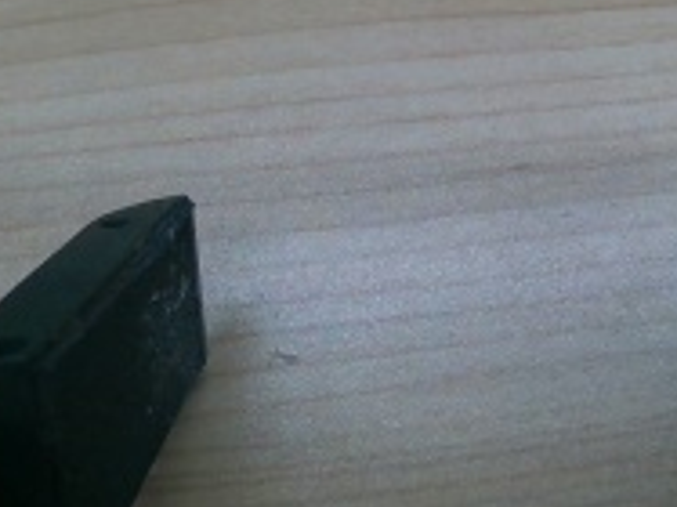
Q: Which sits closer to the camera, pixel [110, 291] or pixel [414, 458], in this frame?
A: pixel [110, 291]
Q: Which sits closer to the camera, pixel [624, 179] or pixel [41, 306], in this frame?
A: pixel [41, 306]
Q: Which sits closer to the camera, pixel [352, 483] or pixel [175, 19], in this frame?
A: pixel [352, 483]
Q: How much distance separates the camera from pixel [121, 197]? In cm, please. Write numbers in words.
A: twelve centimetres
